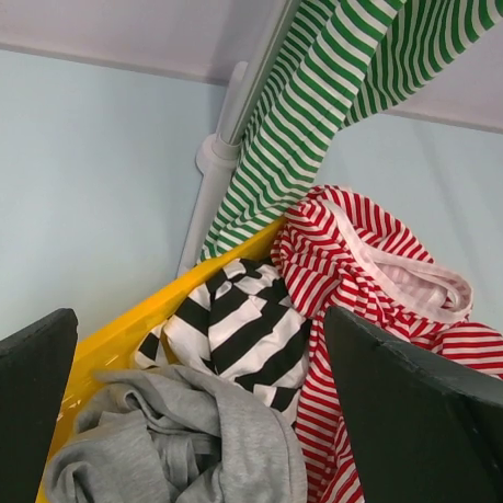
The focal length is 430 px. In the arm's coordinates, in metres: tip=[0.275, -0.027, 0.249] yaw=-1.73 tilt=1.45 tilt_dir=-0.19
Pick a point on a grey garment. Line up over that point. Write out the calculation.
Grey garment: pixel (179, 455)
Where the gripper would land: (154, 435)
Error right in the picture ≈ 0.018 m
Error up in the picture ≈ -0.013 m
Picture right, in the arm's axes = (cos(yaw), sin(yaw)) = (cos(-1.73), sin(-1.73)) = (-0.159, -0.987)
Picture up, in the arm's axes = (-sin(yaw), cos(yaw)) = (0.987, -0.159)
Move = error right × picture right + error up × picture up = 0.018 × (-0.159, -0.987) + (-0.013) × (0.987, -0.159) = (-0.016, -0.016) m
Goal = tip + move = (0.275, -0.027) + (-0.016, -0.016) = (0.259, -0.043) m
Distance to move = √((-0.016)² + (-0.016)²) = 0.023 m
Lined up already (within 0.02 m)? 0.023 ≥ 0.02, so no
